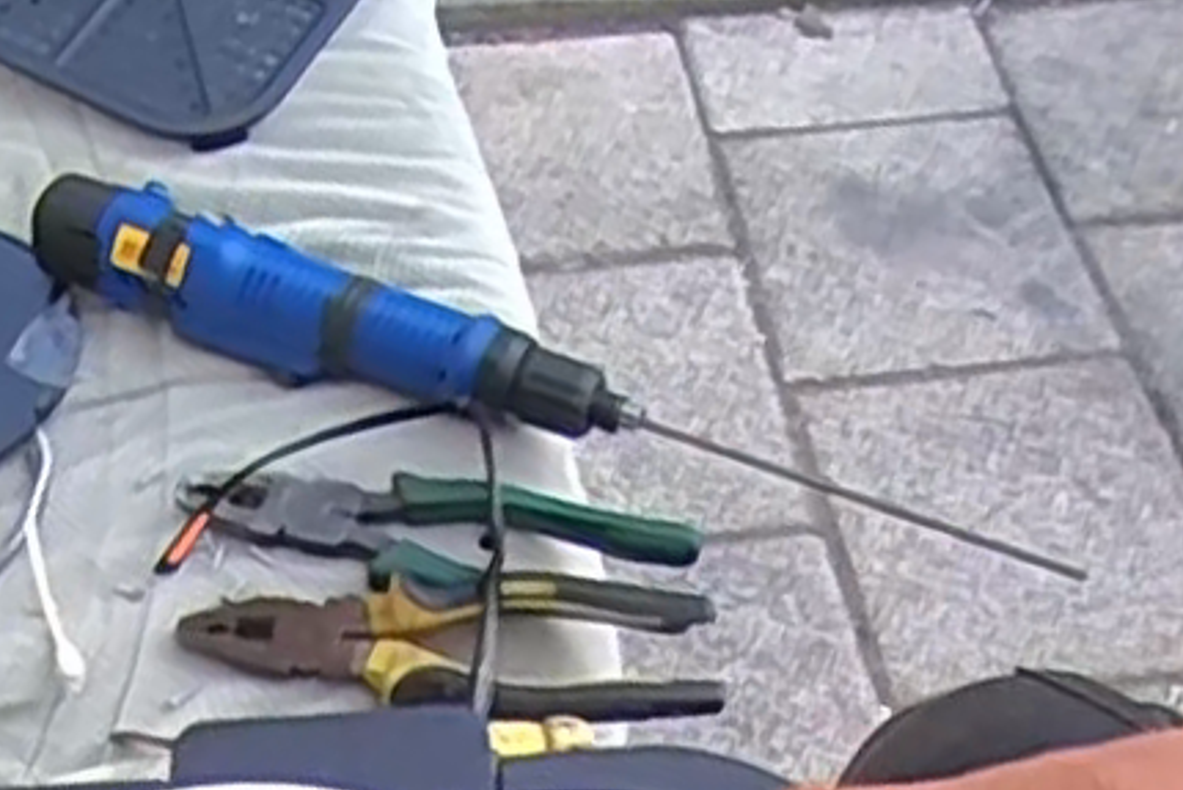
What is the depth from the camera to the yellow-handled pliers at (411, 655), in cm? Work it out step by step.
Opposite edges: (178, 620), (712, 617)
Real span across the line of sight ≈ 19.2 cm
Span in the image = sqrt((712 - 178)^2 + (620 - 617)^2) = 534 px
Focal length ≈ 1690 px
Distance = focal length * real span / span in the image = 1690 * 19.2 / 534 = 60.8 cm
